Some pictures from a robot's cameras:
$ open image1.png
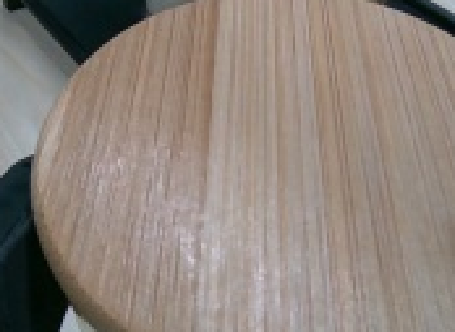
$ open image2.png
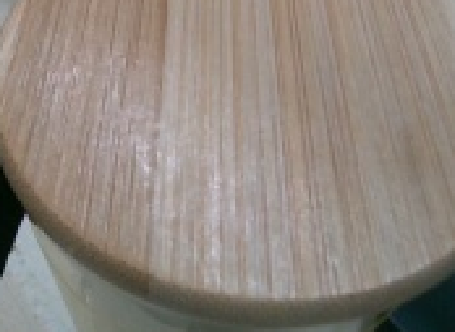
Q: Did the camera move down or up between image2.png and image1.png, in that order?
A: up
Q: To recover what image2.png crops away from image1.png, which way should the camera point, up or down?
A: up
